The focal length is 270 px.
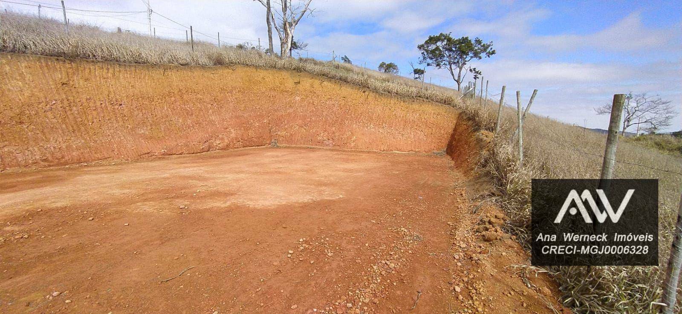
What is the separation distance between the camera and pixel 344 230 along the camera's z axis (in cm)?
391

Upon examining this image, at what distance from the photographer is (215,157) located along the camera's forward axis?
366 inches

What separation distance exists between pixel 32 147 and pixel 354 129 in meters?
10.1

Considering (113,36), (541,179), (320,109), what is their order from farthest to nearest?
(113,36), (320,109), (541,179)

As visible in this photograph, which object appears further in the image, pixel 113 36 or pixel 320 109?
pixel 113 36

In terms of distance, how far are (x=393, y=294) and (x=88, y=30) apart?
2130 cm

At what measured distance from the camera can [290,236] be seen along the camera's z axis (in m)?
3.68

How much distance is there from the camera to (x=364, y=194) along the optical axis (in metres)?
5.54

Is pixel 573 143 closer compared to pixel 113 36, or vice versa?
pixel 573 143

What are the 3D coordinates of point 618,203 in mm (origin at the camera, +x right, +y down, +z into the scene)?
(3655, 606, 3611)

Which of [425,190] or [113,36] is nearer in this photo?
[425,190]

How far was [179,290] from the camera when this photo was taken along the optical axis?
2.59m

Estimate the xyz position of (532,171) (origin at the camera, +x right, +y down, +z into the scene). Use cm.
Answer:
(345, 27, 495)

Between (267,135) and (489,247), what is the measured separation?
9.74m

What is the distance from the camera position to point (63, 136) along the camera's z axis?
302 inches

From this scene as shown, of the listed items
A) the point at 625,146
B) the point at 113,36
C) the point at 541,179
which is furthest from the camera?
the point at 113,36

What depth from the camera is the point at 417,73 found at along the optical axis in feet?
117

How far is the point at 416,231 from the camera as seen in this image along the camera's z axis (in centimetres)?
397

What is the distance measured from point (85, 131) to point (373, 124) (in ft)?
32.8

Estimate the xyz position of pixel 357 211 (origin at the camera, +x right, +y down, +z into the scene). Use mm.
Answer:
(282, 915, 4602)

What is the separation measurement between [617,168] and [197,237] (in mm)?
7020

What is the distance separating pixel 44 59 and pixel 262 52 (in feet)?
30.0

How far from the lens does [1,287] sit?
2568mm
